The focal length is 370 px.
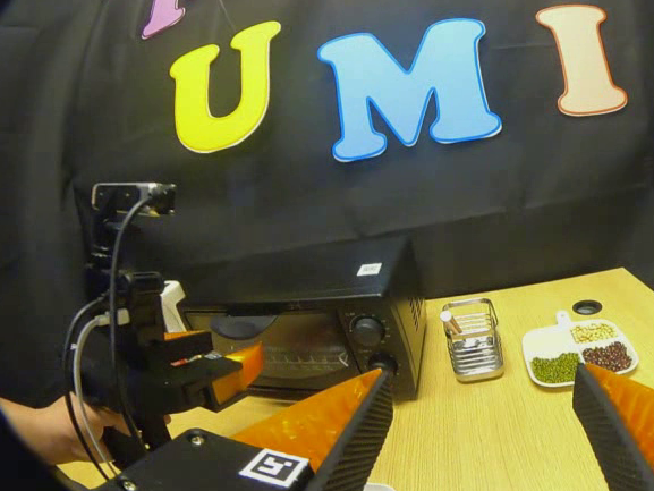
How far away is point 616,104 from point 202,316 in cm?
85.3

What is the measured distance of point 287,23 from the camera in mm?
684

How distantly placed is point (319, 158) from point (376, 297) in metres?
0.437

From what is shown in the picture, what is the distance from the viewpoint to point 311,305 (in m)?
0.425

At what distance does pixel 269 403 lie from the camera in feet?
1.683

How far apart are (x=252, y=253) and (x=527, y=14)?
849mm

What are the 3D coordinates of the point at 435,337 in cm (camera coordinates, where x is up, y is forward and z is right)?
(-18.0, 58.3, 17.6)

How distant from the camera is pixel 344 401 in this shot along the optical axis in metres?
0.125

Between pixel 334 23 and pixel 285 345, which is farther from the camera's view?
pixel 334 23

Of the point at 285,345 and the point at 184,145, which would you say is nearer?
the point at 285,345

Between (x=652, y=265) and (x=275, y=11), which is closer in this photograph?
(x=652, y=265)

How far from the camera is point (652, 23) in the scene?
398 millimetres

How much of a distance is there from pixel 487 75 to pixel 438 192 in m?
0.285

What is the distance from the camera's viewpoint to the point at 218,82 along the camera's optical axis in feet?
2.513

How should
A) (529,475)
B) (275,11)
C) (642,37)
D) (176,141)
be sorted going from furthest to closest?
(176,141) → (275,11) → (642,37) → (529,475)

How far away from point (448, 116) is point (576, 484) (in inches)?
27.11

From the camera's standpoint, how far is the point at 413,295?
1.796ft

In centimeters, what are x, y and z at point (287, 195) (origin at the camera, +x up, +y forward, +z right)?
(11.8, 78.5, -9.0)

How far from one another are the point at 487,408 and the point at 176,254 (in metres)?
0.837

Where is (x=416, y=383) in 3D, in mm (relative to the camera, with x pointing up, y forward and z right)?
(-206, 437, 102)

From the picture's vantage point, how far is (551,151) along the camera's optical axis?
576mm

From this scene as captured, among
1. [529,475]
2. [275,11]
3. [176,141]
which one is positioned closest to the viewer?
[529,475]

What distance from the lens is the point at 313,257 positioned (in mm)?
602
